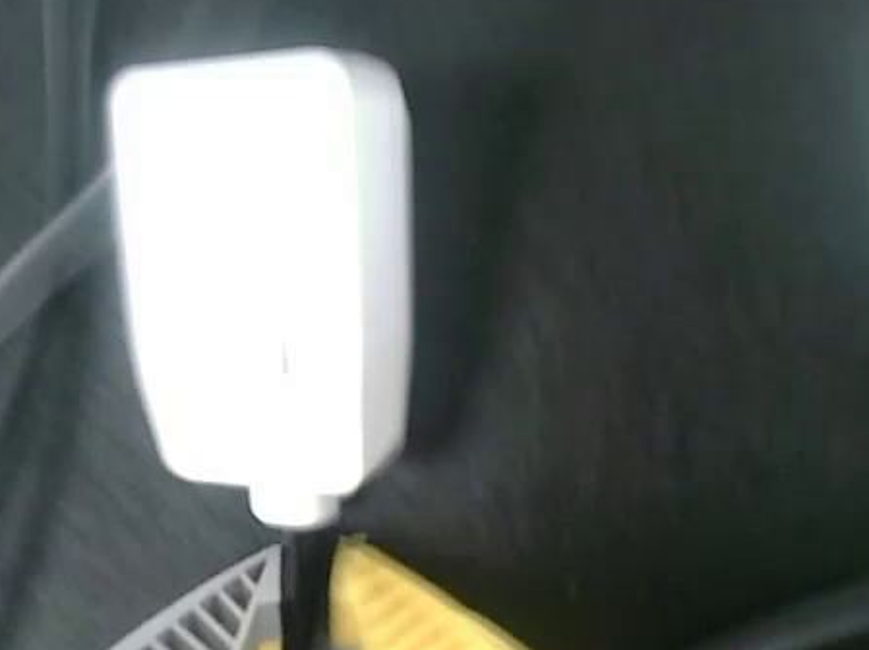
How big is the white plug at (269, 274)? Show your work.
Actual span ≈ 5.0 cm
Endpoints: (254, 55), (288, 527)
Span in the image = √((288 − 254)² + (527 − 55)²) = 473 px
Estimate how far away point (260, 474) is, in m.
0.095
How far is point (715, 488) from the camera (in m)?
0.095
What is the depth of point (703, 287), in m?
0.094
